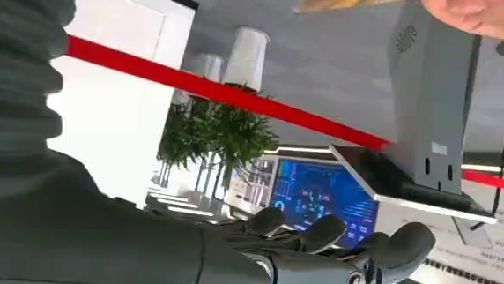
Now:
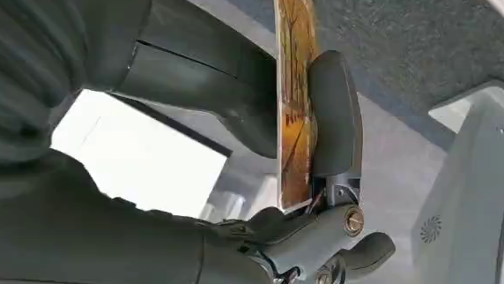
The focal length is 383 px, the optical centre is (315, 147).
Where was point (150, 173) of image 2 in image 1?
[116, 34]
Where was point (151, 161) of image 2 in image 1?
[114, 22]
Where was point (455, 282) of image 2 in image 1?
[429, 82]
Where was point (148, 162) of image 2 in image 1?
[111, 23]
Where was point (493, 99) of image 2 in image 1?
out of view
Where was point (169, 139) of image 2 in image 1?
out of view
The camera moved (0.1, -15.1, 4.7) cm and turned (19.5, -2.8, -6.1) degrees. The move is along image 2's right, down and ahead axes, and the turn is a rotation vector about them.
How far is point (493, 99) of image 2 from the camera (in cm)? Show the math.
Same point in image 1: out of view, so can't triangulate
Depth ~ 132.0 cm
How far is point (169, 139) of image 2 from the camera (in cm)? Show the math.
Same point in image 1: out of view, so can't triangulate
Depth ~ 251.0 cm
